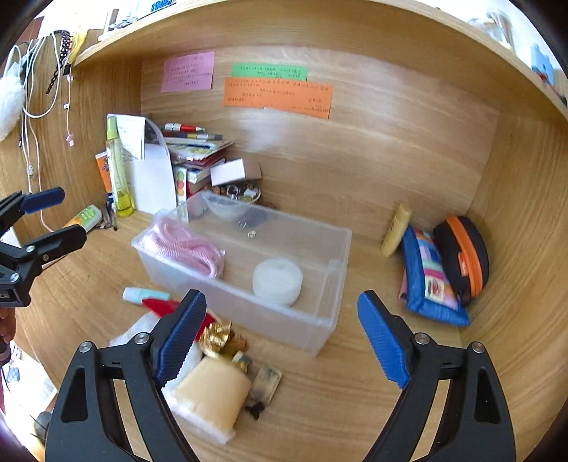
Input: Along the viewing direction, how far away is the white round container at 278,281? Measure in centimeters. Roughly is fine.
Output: Around 27 centimeters.
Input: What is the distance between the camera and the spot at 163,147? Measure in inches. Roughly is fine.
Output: It's 12 inches away.
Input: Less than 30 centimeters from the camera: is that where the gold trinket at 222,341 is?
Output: Yes.
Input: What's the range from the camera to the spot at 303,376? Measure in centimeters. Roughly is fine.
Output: 20 centimeters, roughly.
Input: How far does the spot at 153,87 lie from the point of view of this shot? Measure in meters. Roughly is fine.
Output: The camera is 0.37 meters from the spot at 153,87.
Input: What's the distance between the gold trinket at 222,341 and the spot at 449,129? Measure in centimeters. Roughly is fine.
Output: They're about 46 centimeters apart.
